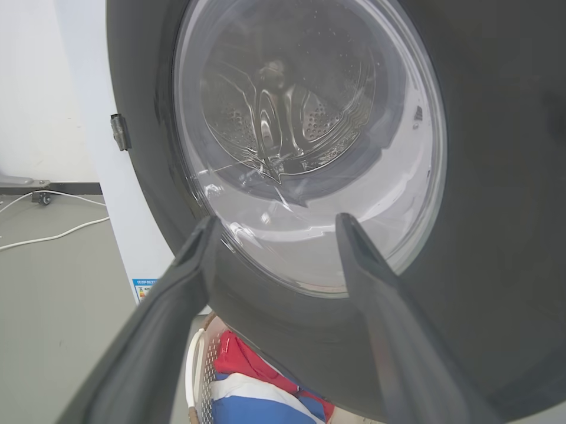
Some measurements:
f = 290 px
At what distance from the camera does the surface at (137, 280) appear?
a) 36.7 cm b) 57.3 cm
b
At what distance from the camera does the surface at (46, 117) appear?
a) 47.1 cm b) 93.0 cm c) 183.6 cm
b
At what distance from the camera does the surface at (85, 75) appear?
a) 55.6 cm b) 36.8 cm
b
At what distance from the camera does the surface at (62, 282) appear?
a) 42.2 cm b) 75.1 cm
b
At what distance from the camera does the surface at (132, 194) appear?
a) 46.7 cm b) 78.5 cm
a
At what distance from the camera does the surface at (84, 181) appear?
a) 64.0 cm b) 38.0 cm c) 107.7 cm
c
